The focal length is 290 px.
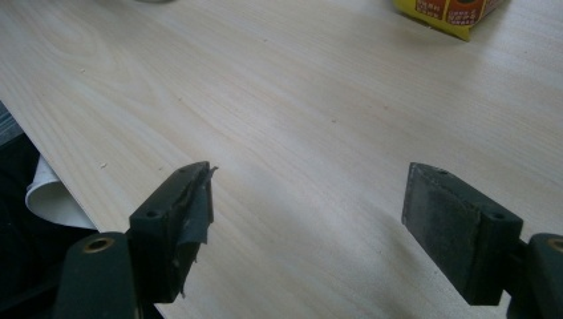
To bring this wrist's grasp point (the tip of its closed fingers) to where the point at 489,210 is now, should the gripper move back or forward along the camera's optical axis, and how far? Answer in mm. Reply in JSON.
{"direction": "back", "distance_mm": 49}

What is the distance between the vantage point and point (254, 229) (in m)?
0.12

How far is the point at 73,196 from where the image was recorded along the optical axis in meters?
0.15

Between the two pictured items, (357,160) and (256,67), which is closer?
(357,160)

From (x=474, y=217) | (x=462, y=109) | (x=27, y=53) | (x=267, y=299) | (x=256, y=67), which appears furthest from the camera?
(x=27, y=53)

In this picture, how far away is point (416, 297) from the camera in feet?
0.34

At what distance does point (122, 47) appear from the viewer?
20.0cm

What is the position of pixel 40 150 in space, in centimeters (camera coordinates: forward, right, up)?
(16.4, -13.8, 0.5)

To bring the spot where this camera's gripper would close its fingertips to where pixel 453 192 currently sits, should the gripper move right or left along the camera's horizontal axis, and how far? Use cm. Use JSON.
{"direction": "right", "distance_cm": 3.4}

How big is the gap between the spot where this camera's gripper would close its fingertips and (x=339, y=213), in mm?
25

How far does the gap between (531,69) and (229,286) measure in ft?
0.59

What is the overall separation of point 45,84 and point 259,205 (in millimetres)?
175

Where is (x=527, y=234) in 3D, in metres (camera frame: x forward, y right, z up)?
(0.109, 0.094, -0.029)

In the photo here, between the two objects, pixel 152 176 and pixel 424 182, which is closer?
pixel 424 182

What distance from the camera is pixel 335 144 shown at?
140mm

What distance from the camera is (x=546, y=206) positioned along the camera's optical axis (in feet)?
0.37

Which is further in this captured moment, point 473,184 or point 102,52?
point 102,52

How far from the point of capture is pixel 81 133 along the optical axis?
0.544 ft

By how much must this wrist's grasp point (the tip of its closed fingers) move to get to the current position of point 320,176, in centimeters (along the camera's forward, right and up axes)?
(2.0, 0.9, -0.1)

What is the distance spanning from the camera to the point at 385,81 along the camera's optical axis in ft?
0.51

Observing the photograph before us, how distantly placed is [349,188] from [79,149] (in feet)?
0.49

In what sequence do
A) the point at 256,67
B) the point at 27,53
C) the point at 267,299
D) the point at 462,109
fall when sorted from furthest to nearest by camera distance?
the point at 27,53 → the point at 256,67 → the point at 462,109 → the point at 267,299

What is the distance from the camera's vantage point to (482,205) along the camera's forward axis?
0.215 ft

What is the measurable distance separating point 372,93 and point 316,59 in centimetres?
4.0

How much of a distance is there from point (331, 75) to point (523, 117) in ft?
0.31

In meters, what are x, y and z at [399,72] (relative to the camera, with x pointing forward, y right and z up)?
(0.156, 0.064, 0.047)
